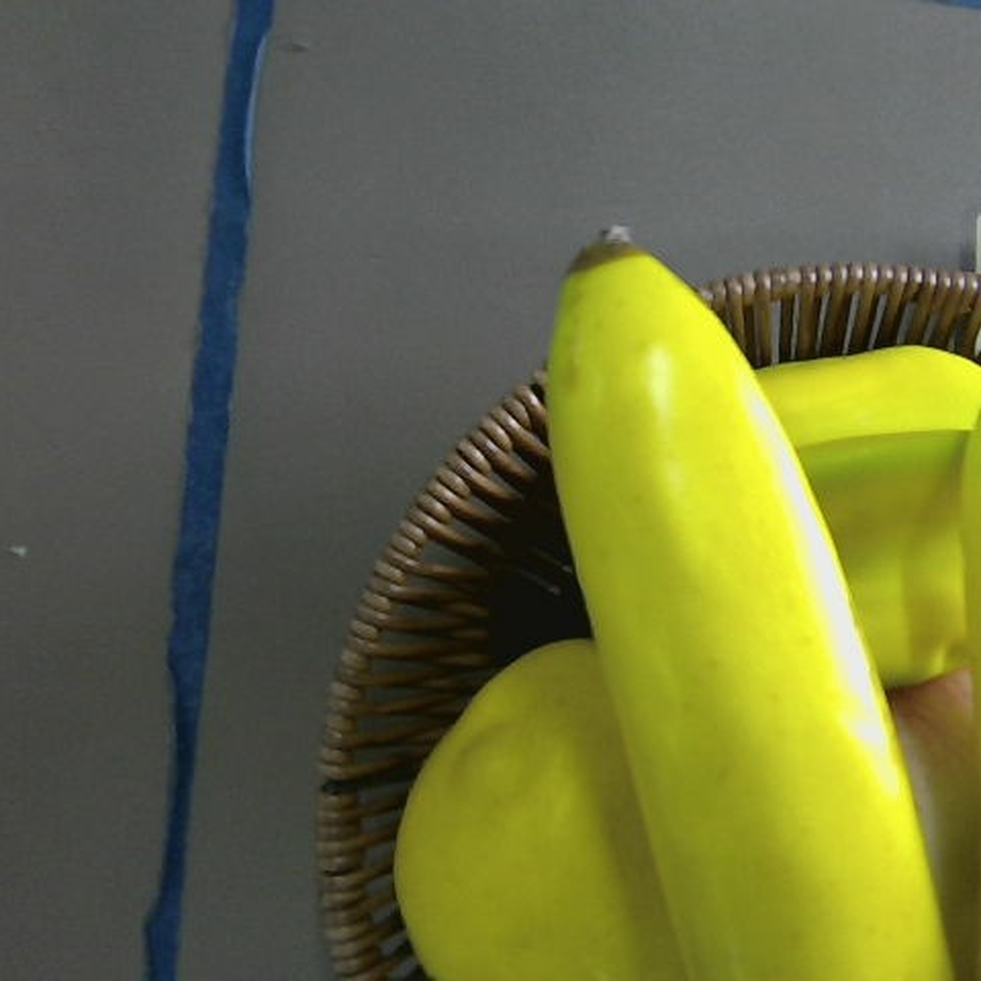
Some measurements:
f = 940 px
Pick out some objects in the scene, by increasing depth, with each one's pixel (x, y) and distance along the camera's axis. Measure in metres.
yellow banana: [775, 800]; 0.126 m
yellow banana: [522, 843]; 0.166 m
yellow banana: [888, 503]; 0.172 m

